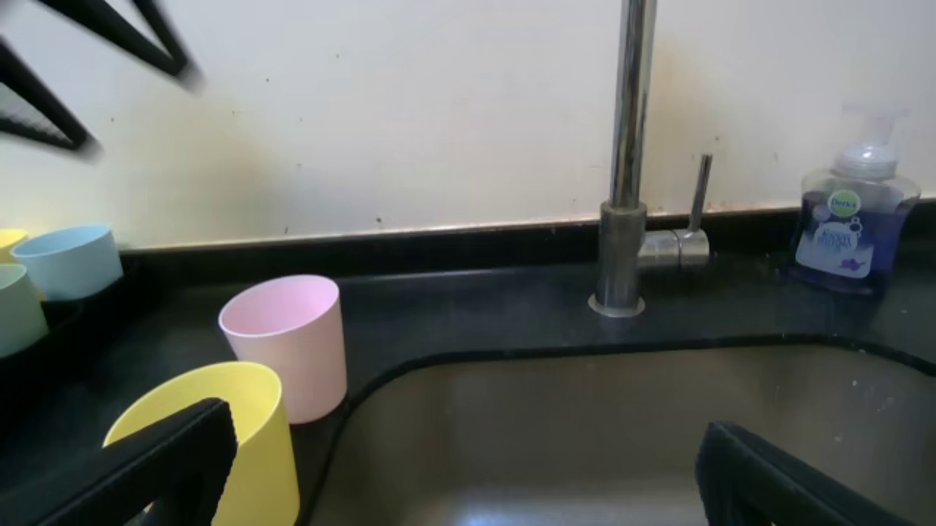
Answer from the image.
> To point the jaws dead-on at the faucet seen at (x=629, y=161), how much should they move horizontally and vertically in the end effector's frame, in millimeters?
120 millimeters to the right / 26 millimeters down
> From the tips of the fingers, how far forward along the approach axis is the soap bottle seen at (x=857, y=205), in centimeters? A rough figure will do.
31 centimeters
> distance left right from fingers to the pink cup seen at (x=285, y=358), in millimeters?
115 millimeters to the left
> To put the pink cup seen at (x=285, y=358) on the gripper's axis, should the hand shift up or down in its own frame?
down
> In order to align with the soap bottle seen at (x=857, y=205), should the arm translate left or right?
right
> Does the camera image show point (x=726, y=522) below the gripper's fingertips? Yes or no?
yes
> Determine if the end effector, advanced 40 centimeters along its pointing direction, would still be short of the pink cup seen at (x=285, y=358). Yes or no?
no
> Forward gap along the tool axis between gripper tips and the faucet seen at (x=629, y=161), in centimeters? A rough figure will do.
30 centimeters
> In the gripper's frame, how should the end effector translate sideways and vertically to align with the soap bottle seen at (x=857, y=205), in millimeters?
317 millimeters to the right / 64 millimeters down
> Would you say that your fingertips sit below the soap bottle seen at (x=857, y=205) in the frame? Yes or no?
yes
